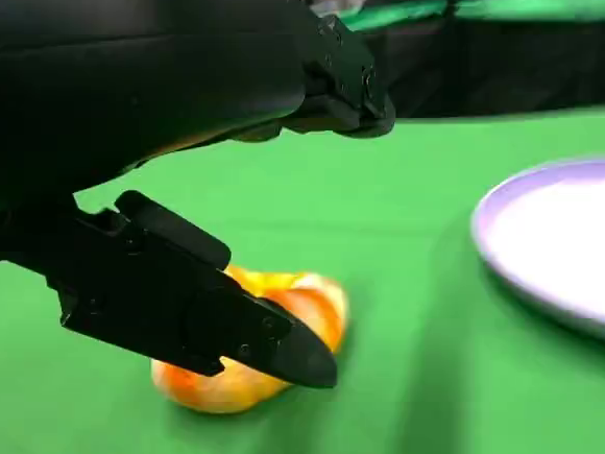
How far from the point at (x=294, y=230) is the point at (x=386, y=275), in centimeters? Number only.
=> 10.4
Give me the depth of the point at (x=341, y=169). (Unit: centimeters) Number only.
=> 44.2
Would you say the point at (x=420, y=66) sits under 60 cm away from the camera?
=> no
